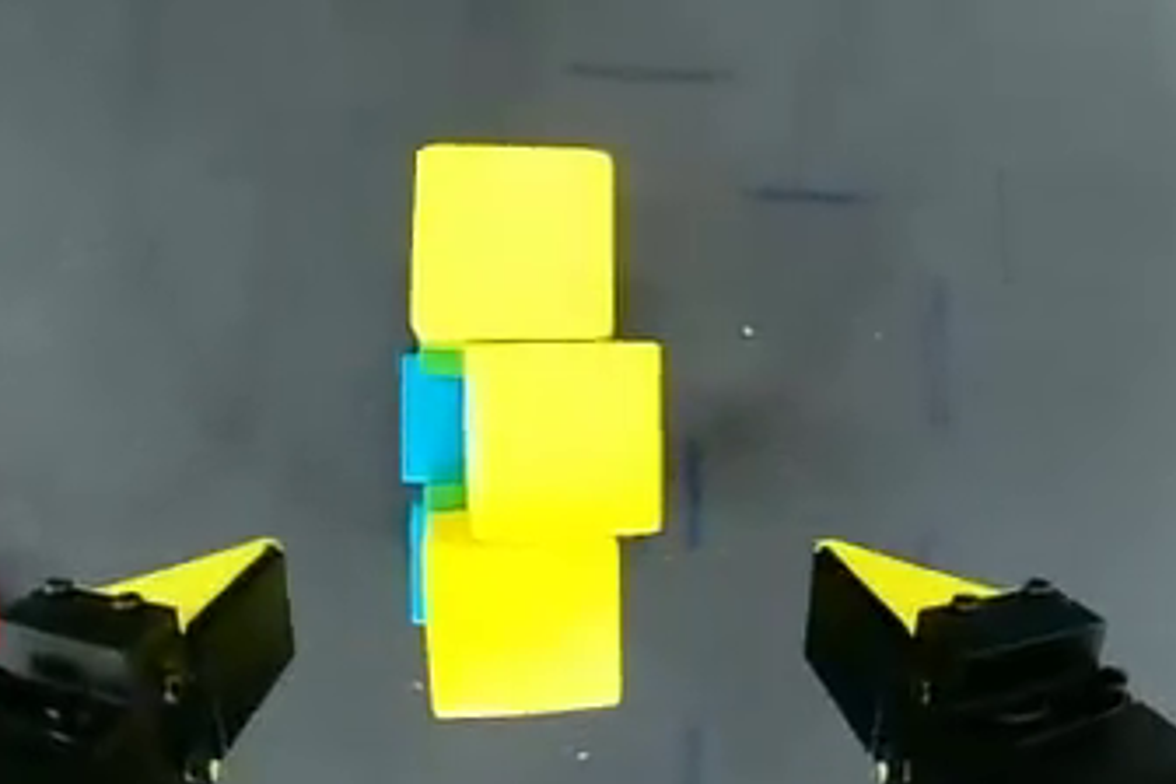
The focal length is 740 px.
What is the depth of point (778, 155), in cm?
21.7
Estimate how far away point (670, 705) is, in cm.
19.3
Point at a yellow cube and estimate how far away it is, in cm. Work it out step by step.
Location: (509, 222)
Edge pixels: (414, 245), (614, 245)
Size in pixels = 614 − 414 = 200 px
True size ≈ 3.1 cm
Depth = focal length × true size / size in pixels = 740 × 3.1 / 200 = 11.5 cm
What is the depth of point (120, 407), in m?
0.181
